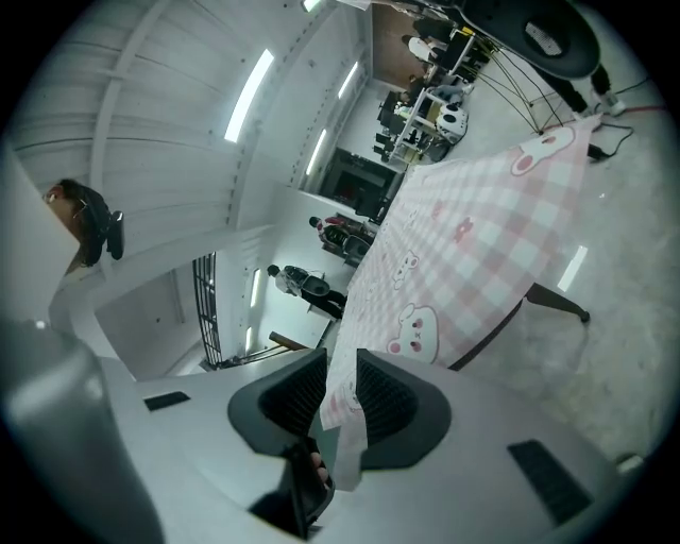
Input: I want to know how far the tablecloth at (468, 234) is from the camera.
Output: 0.16m
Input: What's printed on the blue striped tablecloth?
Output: The cloth is pink and white checked rather than blue striped, and it has cartoon animal faces on it.
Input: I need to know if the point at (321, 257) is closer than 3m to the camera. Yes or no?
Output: no
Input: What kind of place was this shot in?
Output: A large white indoor workspace
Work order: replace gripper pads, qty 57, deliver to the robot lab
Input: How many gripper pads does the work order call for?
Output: 57 gripper pads
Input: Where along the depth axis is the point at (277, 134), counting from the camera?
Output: 2.31m
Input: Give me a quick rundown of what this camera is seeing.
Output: A fisheye view, tilted sideways, looks past a dark two-jaw gripper at a long table under a pink and white checked cloth with cartoon animals. Several people and some shelving are in the background of a large white room. Strip lights run along the ceiling.
